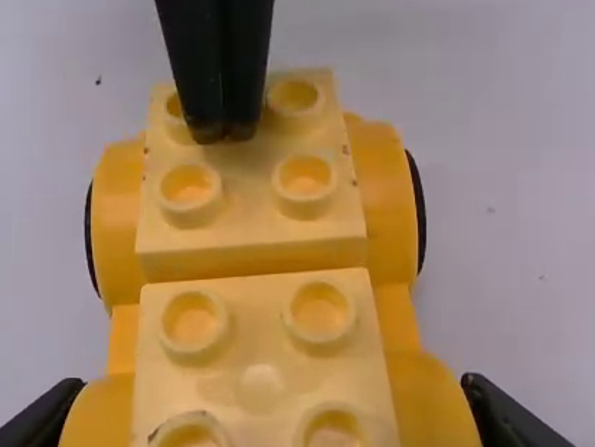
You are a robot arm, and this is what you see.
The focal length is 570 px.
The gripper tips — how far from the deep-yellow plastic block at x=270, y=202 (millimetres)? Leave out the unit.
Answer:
38
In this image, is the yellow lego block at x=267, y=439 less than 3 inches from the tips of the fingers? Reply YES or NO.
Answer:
YES
